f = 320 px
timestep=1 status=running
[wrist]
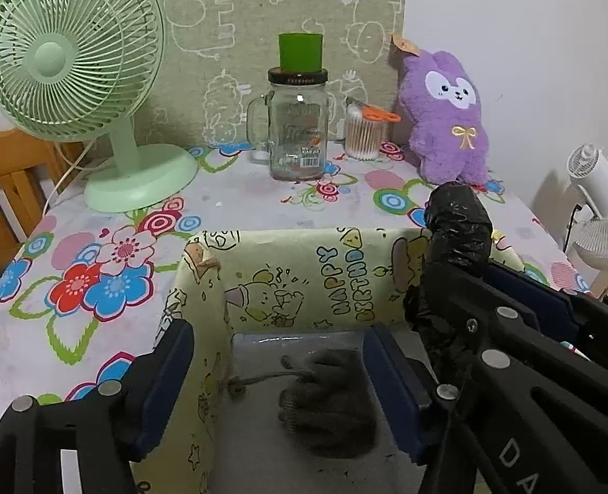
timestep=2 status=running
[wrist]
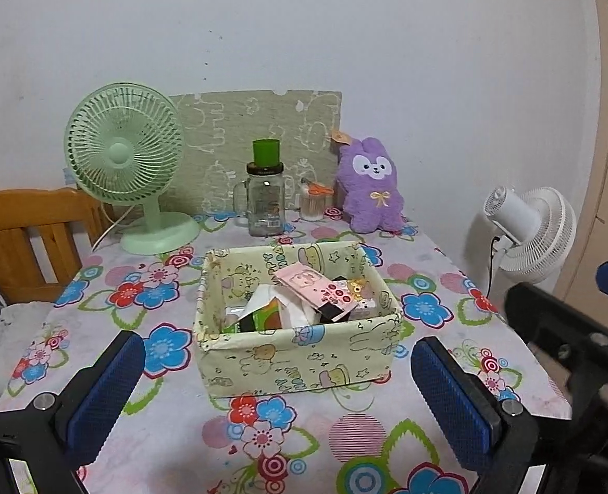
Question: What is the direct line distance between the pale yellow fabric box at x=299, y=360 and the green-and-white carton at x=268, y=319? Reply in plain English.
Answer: Straight-line distance, the pale yellow fabric box at x=299, y=360 to the green-and-white carton at x=268, y=319: 5.1 centimetres.

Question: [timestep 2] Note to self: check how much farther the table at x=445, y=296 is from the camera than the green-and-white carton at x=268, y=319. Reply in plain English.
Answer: Along the viewing axis, the table at x=445, y=296 lies beyond the green-and-white carton at x=268, y=319 by 17.5 centimetres.

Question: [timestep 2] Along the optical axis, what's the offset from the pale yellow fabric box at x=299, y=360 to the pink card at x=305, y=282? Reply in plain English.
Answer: The depth gap between the pale yellow fabric box at x=299, y=360 and the farther pink card at x=305, y=282 is 5.3 centimetres.

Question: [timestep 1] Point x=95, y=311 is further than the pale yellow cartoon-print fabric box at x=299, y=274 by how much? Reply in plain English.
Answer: Depth-wise, point x=95, y=311 exceeds the pale yellow cartoon-print fabric box at x=299, y=274 by 5.6 centimetres.

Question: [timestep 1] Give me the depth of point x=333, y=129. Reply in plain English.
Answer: Point x=333, y=129 has a depth from the camera of 51.2 centimetres.

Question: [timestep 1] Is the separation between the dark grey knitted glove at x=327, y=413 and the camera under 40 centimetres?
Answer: Yes

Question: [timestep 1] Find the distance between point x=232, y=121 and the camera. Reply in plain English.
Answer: Judging by eye, point x=232, y=121 is 49.1 centimetres from the camera.

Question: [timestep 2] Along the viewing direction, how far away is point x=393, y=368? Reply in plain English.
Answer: The distance from the camera to point x=393, y=368 comes out to 35.3 centimetres.

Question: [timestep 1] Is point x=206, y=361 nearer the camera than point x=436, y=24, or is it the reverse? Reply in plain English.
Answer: Looking at point x=206, y=361 and point x=436, y=24, what sits nearer the lens is point x=206, y=361.

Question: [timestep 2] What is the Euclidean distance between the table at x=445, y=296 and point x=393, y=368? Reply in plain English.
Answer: In the real scene, the table at x=445, y=296 and point x=393, y=368 are separated by 18.7 centimetres, point to point.

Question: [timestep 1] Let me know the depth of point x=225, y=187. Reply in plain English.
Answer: Judging by eye, point x=225, y=187 is 40.3 centimetres from the camera.

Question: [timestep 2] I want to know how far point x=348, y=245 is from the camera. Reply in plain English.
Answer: Point x=348, y=245 sits 41.8 centimetres from the camera.

